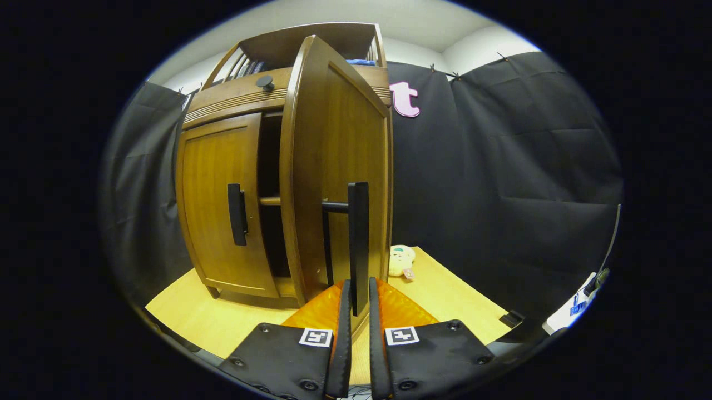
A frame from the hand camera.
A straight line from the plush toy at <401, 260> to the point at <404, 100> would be 0.355 m long.
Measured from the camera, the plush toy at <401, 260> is 0.245 m away.
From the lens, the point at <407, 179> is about 0.345 m away.
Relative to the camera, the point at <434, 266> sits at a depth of 0.269 m.
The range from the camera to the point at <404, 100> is 0.310 m.
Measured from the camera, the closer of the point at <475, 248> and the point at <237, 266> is the point at <237, 266>.
